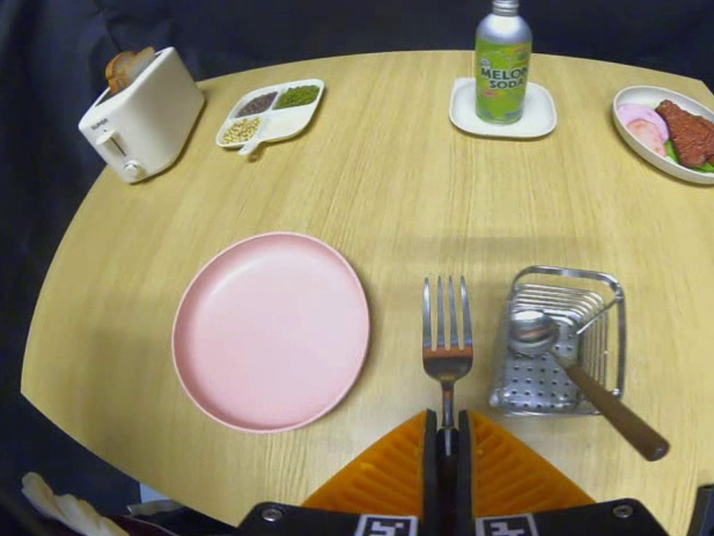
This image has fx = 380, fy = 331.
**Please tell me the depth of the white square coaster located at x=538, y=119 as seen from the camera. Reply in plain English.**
The photo places the white square coaster located at x=538, y=119 at a depth of 0.401 meters.

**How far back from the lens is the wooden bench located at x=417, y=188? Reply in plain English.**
The wooden bench located at x=417, y=188 lies at roughly 0.398 meters from the camera.

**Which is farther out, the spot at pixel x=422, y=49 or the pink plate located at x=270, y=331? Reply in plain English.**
Depth comparison of the spot at pixel x=422, y=49 and the pink plate located at x=270, y=331: the farther is the spot at pixel x=422, y=49.

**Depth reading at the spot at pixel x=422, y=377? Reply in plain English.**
In this image, the depth of the spot at pixel x=422, y=377 is roughly 0.295 meters.

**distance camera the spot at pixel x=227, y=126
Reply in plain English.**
Seen from the camera, the spot at pixel x=227, y=126 lies at a depth of 0.533 meters.

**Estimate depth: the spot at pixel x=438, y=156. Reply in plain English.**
The photo places the spot at pixel x=438, y=156 at a depth of 0.415 meters.

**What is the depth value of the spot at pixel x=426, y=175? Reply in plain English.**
Relative to the camera, the spot at pixel x=426, y=175 sits at a depth of 0.405 meters.

